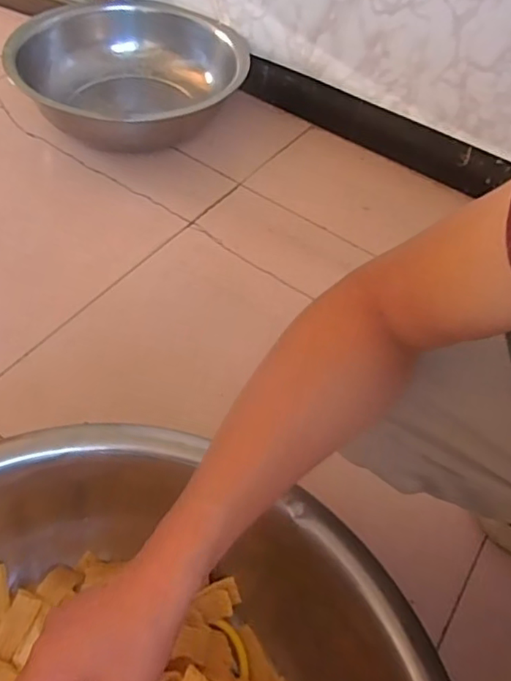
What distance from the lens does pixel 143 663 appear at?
1.099 ft

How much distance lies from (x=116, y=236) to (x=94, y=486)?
47.6cm

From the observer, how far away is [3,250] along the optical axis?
0.874 m

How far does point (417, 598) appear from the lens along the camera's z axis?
0.648 meters

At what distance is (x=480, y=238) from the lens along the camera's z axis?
309mm

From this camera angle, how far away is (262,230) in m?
0.951

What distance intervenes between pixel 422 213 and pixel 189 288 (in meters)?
0.443

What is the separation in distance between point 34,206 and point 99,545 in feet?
1.953

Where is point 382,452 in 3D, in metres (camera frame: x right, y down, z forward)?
(0.097, 0.084, 0.458)

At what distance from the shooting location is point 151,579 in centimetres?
34.8

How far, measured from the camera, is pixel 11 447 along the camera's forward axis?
0.519m

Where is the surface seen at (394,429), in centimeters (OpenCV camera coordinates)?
(10.4, 6.5, 44.7)

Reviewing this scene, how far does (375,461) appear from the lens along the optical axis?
0.464 metres

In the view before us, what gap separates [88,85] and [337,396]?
1.011m

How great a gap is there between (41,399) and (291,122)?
749 millimetres

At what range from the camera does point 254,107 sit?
114.2 cm

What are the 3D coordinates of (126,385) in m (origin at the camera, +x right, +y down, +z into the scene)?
(-0.176, 0.055, 0.752)
